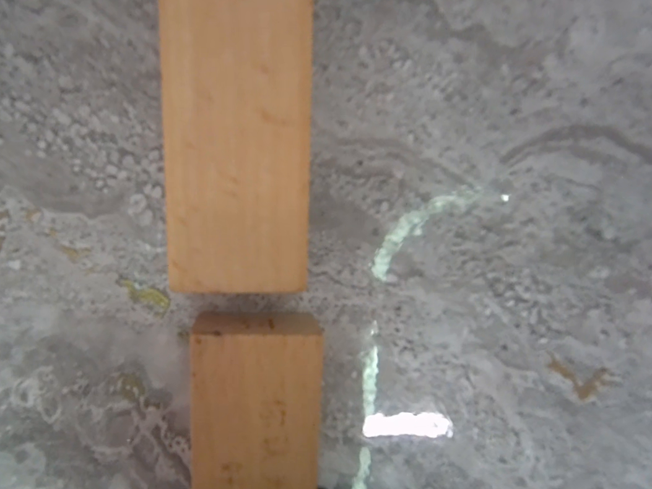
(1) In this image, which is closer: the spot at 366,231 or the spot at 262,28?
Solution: The spot at 262,28, by the look of it.
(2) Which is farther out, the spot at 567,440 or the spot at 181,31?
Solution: The spot at 567,440, it's more distant.
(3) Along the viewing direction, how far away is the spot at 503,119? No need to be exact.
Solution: Approximately 0.09 metres.
